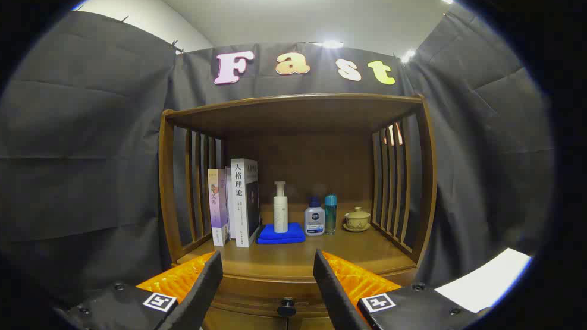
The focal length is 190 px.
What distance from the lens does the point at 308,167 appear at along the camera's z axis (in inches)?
26.39

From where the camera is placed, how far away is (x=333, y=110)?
0.413m

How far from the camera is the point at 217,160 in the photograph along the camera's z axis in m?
0.656

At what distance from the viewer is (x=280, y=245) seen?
478mm

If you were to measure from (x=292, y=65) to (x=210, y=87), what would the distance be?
60.5 cm

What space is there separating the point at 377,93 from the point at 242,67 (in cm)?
96.8

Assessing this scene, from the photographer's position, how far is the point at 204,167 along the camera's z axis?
1.718ft

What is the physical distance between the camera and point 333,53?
3.962 feet

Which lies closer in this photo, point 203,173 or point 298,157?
point 203,173

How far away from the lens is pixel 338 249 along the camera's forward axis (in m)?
0.447

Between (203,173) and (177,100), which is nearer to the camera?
(203,173)

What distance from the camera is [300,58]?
1.233 meters

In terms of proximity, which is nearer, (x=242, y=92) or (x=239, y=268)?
(x=239, y=268)

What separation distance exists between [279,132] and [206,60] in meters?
1.208

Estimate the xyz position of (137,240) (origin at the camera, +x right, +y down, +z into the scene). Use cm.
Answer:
(-71.6, 39.5, 62.2)

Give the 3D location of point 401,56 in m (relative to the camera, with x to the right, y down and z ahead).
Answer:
(0.924, -1.042, 1.187)

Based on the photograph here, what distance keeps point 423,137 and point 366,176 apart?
34.4 centimetres

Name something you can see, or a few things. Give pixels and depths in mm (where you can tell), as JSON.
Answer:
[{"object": "countertop", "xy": [298, 255], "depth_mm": 421}, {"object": "lidded tea cup", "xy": [357, 218], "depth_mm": 550}, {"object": "closed drawer", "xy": [256, 302], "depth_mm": 336}, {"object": "folded blue cloth", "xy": [273, 238], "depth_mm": 496}, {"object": "dark round knob", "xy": [286, 307]}, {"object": "white pump bottle", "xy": [281, 207], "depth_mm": 562}]
